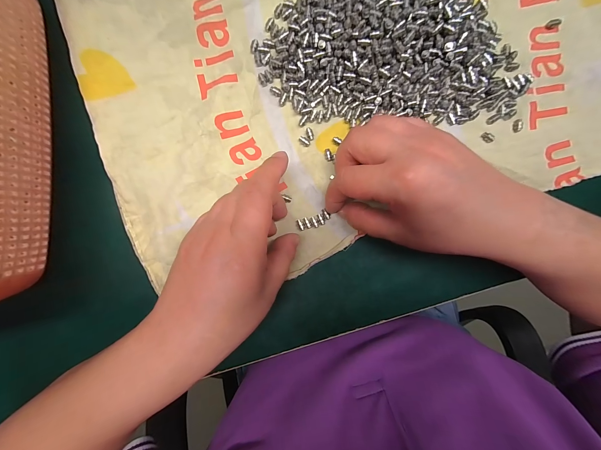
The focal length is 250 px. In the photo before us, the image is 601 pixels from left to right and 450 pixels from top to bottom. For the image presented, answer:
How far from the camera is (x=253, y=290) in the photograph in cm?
15.3

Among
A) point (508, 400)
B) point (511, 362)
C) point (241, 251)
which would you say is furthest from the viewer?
point (511, 362)

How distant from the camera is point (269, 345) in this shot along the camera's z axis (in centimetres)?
22.7

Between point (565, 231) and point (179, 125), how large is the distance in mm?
282

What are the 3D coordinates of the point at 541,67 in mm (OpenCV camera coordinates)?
(208, -136, 219)

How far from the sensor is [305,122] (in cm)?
21.6

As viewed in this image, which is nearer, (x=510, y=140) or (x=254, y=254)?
(x=254, y=254)

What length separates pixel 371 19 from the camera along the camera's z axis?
0.638ft

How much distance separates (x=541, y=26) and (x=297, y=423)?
380 mm

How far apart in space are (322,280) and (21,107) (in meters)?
0.25

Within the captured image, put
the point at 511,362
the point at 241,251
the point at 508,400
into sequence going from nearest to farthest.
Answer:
1. the point at 241,251
2. the point at 508,400
3. the point at 511,362

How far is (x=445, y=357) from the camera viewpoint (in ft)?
0.70

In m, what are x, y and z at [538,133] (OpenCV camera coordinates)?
(0.208, -0.080, 0.221)

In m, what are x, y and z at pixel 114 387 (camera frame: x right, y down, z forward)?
(-0.112, 0.098, 0.153)

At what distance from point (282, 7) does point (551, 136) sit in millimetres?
257

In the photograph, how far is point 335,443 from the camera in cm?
17.3

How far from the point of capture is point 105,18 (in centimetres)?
20.8

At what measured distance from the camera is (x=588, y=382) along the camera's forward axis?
0.20 m

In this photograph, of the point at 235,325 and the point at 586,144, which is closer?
the point at 235,325

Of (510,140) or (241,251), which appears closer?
(241,251)

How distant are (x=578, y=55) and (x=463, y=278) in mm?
216

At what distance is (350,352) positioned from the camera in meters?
0.23

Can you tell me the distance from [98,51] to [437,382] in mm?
382
